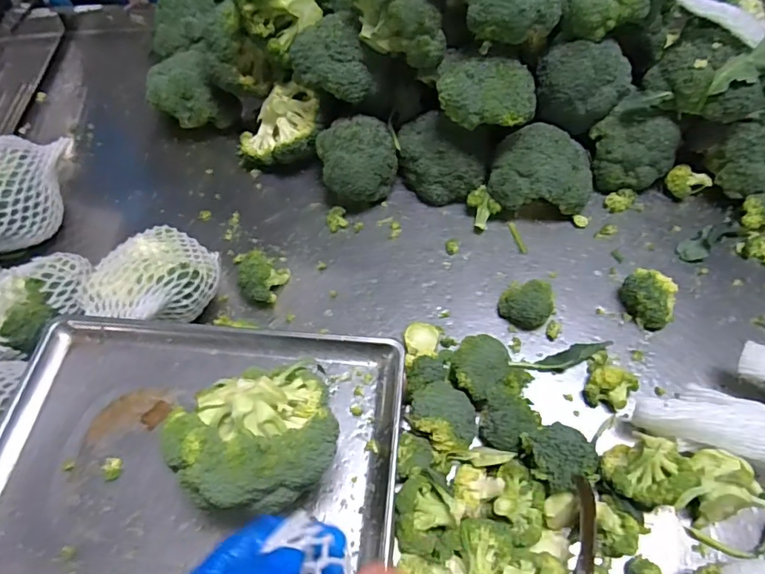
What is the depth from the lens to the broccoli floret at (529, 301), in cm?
60.7
